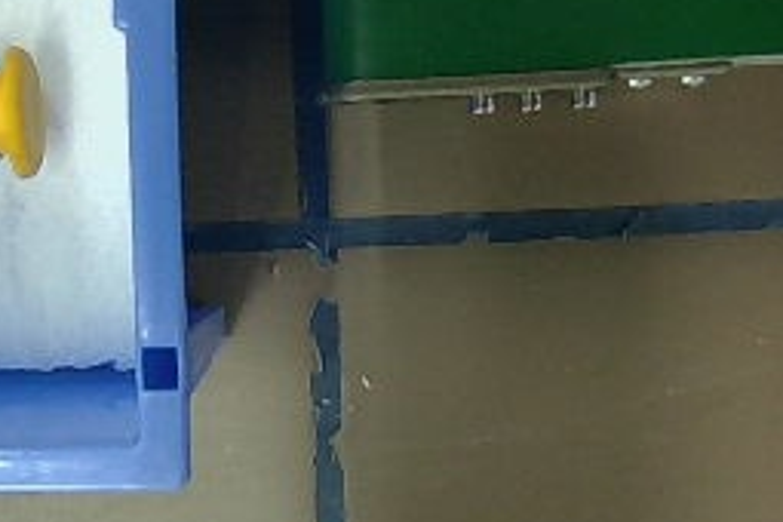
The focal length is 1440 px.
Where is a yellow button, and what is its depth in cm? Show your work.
Pixel: (13, 102)
Endpoints: (15, 47), (15, 170)
Size in pixels = 170 - 47 = 123 px
True size ≈ 3.6 cm
Distance from the camera = focal length * true size / size in pixels = 1440 * 3.6 / 123 = 42.1 cm
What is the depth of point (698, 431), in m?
0.485
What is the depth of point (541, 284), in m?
0.478
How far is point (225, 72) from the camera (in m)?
0.468
